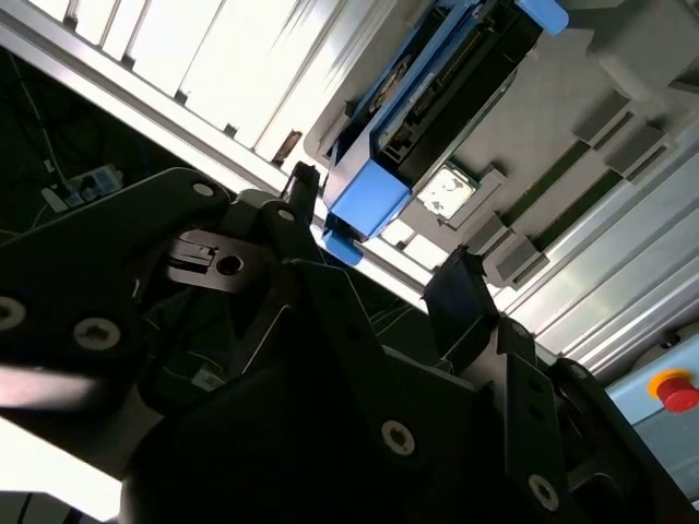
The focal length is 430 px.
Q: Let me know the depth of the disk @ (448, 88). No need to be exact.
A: I'd say 15 centimeters.
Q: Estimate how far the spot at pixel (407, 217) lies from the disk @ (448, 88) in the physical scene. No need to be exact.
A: Somewhere around 19 centimeters.
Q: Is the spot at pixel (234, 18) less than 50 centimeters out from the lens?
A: yes
